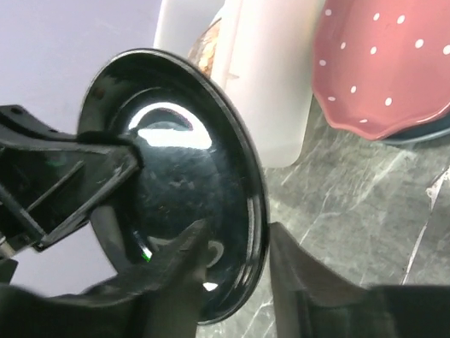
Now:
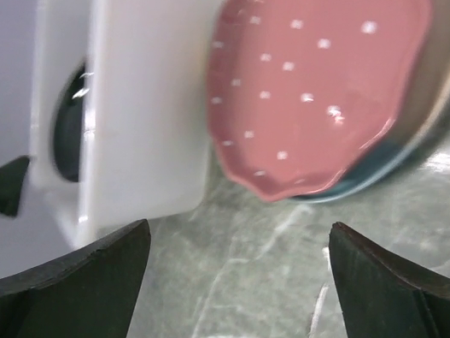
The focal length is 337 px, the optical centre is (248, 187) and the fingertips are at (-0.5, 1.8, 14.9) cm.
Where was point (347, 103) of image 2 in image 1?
out of view
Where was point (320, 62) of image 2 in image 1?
[435, 8]
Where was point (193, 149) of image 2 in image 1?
[296, 110]
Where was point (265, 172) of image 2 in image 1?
[369, 119]
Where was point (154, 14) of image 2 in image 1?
out of view
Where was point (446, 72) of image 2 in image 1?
out of view
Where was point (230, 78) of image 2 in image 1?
[339, 41]
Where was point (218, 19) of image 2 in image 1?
out of view
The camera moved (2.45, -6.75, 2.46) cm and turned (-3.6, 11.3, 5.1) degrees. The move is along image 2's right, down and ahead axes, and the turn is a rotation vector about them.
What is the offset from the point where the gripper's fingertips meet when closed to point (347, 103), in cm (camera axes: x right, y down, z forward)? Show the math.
Match in image 1: out of view, so can't triangulate
Depth by eye ≈ 20.2 cm
Right of the camera = (x - centre x) · depth / focal length = (347 - 248) · 20.2 / 337 = 5.9 cm
Down from the camera = (y - centre y) · depth / focal length = (103 - 187) · 20.2 / 337 = -5.0 cm
From the fingertips = (right, down, depth) - fingertips = (5.9, -5.0, 20.2) - (-0.5, 1.8, 14.9) = (6.4, -6.8, 5.3) cm
Between the fingers? no
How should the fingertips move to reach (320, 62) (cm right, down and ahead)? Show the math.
Match in image 1: (435, 8)
Lens distortion: small
Corrected for the turn = (435, 8) rotated by (3.6, -11.3, -5.1) degrees = (344, -17)
Shift in y = -17 - 62 = -79 px
Pixels from centre = -17 - 187 = -204 px
Depth = (focal length · move down - pixels from centre · move ahead) / shift = (337 · (-6.75) - (-204) · 2.46) / (-79) = (-2274.75 - (-501.84)) / (-79) = -1772.91 / (-79) = 22.4 cm
Right of the camera = (x - centre x) · depth / focal length = (320 - 248) · 22.4 / 337 = 4.8 cm
Down from the camera = (y - centre y) · depth / focal length = (62 - 187) · 22.4 / 337 = -8.3 cm
From the fingertips = (right, down, depth) - fingertips = (4.8, -8.3, 22.4) - (-0.5, 1.8, 14.9) = (5.3, -10.1, 7.5) cm
Between the fingers? no
